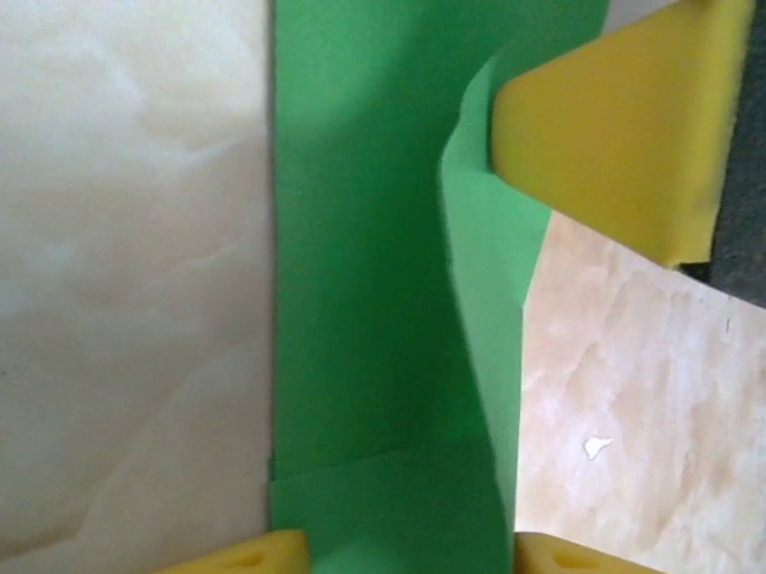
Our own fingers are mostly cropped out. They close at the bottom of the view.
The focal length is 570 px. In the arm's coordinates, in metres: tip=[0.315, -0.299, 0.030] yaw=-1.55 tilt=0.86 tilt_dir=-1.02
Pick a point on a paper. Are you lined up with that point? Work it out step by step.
Paper: at (399, 333)
Where the gripper would land if lowered straight down: (383, 548)
Error right in the picture ≈ 0.006 m
Error up in the picture ≈ 0.037 m
Picture right, in the arm's axes = (cos(yaw), sin(yaw)) = (cos(-1.55), sin(-1.55)) = (0.021, -1.000)
Picture up, in the arm's axes = (-sin(yaw), cos(yaw)) = (1.000, 0.021)
Move = error right × picture right + error up × picture up = 0.006 × (0.021, -1.000) + 0.037 × (1.000, 0.021) = (0.037, -0.005) m
Target = tip + move = (0.315, -0.299) + (0.037, -0.005) = (0.352, -0.304) m
Length of the move = √(0.037² + (-0.005)²) = 0.037 m
Lined up (within 0.02 m)? 0.037 ≥ 0.02, so no
